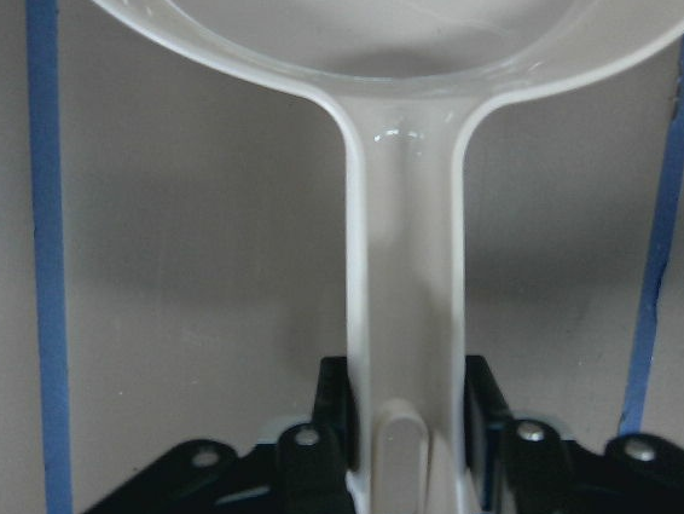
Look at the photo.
Relative to the camera, is the spot at pixel (73, 419) nearer than the spot at pixel (412, 108)? Yes or no?

No.

Relative to the camera, is the spot at pixel (470, 248) nearer than the spot at pixel (406, 271)? Yes or no?

No.

Check whether the distance from the camera to the spot at pixel (62, 146) is below 100 millimeters. Yes or no?

No.

How far does the spot at pixel (338, 243) lie from the point of view of this shot?

218 millimeters.

Estimate the camera's range to the spot at pixel (174, 266).

215 millimeters.

Can you measure the spot at pixel (470, 248) to the spot at pixel (412, 108)?

89 millimeters.

